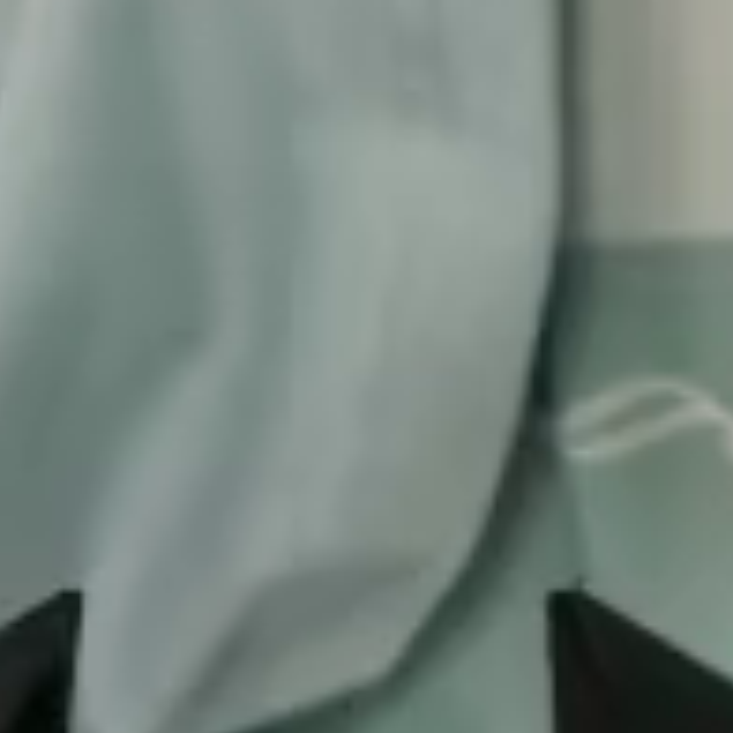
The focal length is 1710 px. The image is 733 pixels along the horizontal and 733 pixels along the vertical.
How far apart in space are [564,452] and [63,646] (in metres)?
0.059

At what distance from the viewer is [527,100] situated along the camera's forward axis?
18.2 centimetres

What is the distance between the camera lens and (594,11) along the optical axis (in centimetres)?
17.4

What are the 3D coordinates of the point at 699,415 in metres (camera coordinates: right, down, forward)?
(0.034, 0.005, 0.179)

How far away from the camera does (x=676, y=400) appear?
0.590 feet

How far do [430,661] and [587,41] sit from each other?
3.30 inches

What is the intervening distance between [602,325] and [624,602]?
0.032 m

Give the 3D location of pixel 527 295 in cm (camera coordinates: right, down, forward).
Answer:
(1.8, -0.8, 18.9)

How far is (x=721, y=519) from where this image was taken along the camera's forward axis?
180 mm

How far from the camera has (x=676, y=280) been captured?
0.176 m

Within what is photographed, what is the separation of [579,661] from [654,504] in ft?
0.062

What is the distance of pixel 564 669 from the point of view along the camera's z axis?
188mm

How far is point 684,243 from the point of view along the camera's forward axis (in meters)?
0.174

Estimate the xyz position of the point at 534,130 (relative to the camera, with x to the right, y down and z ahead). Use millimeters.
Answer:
(18, -25, 182)

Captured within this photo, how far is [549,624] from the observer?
7.76 inches

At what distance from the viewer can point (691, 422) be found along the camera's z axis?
180mm

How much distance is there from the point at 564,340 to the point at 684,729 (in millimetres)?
48
